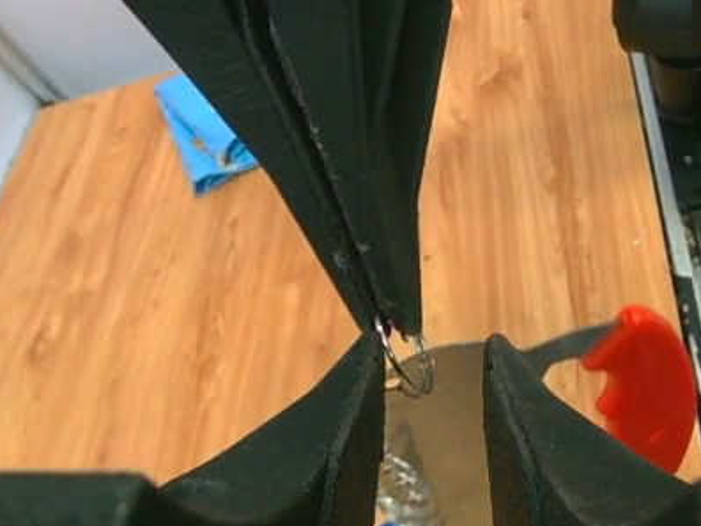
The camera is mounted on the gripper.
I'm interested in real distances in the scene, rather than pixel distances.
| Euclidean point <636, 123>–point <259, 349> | 34.7 cm |
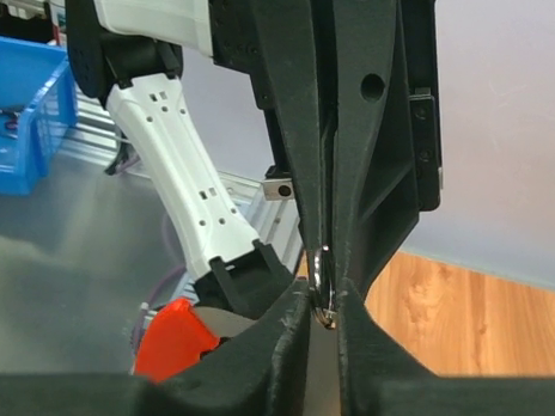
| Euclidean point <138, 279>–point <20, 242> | 15.3 cm |
